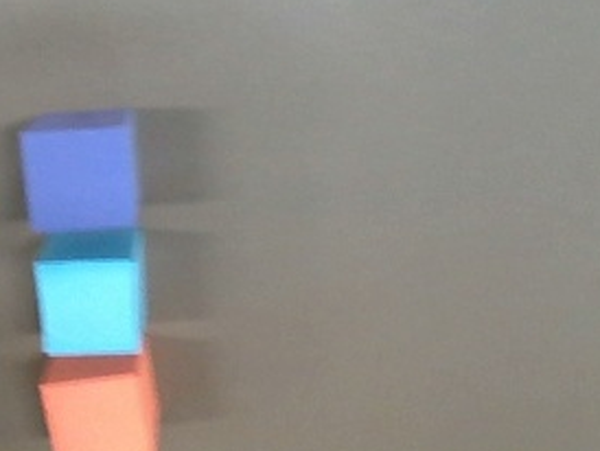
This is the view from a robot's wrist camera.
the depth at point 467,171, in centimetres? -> 56.6 centimetres
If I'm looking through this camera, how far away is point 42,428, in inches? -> 23.5 inches
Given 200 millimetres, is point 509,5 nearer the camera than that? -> nope
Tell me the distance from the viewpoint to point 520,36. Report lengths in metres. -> 0.541 metres
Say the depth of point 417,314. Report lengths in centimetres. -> 59.7 centimetres
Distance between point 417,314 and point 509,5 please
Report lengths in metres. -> 0.210 metres
